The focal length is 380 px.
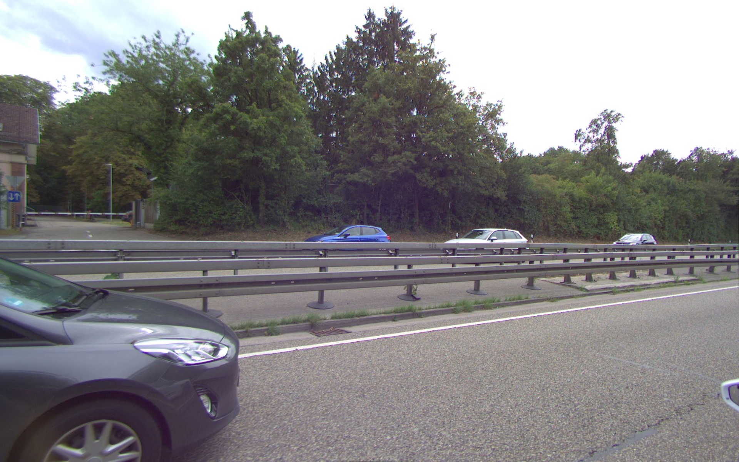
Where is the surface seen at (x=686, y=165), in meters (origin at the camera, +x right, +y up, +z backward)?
(54.81, 11.49, -66.19)

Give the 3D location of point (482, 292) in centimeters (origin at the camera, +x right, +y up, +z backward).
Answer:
(244, -124, -836)

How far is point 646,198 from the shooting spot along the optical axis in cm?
5520

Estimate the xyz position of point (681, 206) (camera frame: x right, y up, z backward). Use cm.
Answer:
(4699, 396, -5755)

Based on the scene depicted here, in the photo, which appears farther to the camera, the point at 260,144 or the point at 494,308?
the point at 260,144

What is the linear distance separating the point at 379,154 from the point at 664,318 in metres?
19.9

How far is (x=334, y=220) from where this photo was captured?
26.3 metres

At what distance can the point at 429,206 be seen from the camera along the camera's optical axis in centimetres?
2982

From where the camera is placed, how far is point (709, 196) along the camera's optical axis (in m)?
57.7

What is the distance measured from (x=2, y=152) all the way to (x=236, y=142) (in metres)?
22.0

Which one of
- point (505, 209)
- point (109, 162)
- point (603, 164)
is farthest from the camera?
point (603, 164)

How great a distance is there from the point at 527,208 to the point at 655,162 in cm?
5196

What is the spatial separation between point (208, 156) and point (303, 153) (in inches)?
246

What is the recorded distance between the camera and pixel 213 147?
71.9ft

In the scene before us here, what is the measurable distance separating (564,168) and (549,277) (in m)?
69.9

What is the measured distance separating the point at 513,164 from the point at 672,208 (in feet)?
113

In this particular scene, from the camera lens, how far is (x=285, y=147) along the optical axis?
69.4 feet

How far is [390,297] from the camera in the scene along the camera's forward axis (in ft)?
24.5

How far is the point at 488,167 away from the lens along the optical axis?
1275 inches

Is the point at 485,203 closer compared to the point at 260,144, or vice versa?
the point at 260,144

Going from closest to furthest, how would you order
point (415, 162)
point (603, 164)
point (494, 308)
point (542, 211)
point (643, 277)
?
point (494, 308) < point (643, 277) < point (415, 162) < point (542, 211) < point (603, 164)

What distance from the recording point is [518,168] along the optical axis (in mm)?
35162
